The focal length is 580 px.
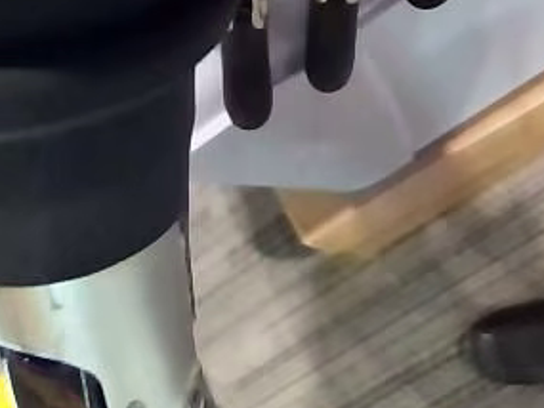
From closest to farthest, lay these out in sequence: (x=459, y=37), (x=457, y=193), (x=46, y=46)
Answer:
(x=46, y=46)
(x=459, y=37)
(x=457, y=193)

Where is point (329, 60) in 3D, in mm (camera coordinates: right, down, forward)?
(14, -36, 142)

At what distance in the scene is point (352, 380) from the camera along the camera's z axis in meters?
0.618

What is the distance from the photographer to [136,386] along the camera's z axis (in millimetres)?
86

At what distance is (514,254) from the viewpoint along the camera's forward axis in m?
0.571

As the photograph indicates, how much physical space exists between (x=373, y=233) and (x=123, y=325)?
0.467m

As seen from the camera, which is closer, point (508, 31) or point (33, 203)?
point (33, 203)

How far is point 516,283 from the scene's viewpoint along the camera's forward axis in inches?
22.38

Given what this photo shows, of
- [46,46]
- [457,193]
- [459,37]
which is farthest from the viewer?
[457,193]

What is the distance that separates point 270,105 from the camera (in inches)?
6.02

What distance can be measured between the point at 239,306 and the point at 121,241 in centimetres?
61.4

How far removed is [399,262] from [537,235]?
0.432 ft

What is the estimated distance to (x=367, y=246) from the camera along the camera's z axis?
0.571 meters

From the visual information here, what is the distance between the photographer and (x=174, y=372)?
0.089 meters

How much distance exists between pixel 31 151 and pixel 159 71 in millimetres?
16

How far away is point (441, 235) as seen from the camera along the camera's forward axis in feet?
1.960

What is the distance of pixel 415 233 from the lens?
60.6 centimetres

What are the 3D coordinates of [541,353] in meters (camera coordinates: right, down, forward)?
(0.239, 0.131, 0.544)

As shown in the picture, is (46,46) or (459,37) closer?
(46,46)

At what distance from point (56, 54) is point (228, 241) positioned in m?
0.640

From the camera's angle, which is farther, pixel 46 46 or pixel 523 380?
pixel 523 380

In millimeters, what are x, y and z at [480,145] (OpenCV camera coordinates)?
(157, -45, 443)
